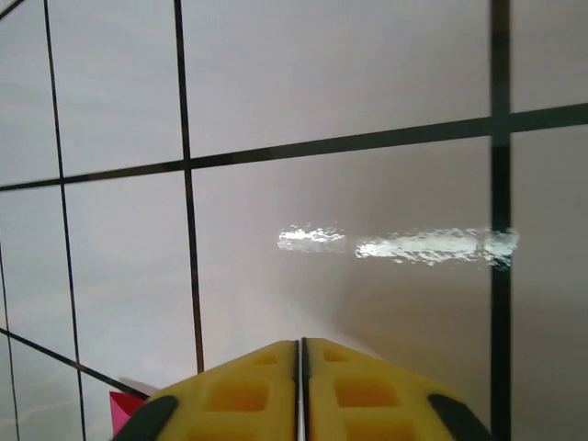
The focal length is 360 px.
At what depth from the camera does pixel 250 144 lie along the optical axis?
0.11 metres

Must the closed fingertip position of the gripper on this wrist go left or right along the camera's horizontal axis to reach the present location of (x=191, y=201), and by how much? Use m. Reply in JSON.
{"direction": "left", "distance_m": 0.039}

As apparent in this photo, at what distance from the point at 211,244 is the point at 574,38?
110 mm

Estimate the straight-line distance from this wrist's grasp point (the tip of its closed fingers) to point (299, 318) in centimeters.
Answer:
1.8

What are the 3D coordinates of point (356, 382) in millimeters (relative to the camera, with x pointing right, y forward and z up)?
(12, 70, -31)

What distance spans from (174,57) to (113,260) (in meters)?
0.09

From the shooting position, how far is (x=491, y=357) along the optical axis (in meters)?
0.08

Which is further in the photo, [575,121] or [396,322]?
[396,322]

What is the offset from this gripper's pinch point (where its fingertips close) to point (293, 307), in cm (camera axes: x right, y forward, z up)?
(-0.2, 1.8, 0.9)

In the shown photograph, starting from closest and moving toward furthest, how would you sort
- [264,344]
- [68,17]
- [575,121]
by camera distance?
[575,121]
[264,344]
[68,17]

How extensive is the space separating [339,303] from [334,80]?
0.199 feet

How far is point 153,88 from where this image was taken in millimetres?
139

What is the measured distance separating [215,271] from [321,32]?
0.08 m

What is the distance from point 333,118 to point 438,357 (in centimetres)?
6.6

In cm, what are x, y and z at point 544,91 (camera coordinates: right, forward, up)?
(5.0, 7.1, 2.6)

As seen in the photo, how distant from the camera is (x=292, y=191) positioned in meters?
0.11

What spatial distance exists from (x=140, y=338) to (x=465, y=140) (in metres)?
0.15

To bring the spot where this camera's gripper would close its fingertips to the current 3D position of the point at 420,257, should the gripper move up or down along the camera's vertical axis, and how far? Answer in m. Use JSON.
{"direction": "up", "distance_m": 0.026}

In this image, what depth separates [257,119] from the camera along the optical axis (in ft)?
0.37

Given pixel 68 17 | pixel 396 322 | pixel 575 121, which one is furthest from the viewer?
pixel 68 17

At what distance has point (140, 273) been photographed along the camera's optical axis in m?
0.15

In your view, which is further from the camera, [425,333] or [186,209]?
[186,209]

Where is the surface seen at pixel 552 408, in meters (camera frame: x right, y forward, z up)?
(0.054, 0.075, -0.038)

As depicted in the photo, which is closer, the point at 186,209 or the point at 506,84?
the point at 506,84

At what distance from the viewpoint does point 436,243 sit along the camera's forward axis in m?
0.09

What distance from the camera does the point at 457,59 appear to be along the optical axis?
0.261ft

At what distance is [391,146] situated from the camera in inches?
3.52
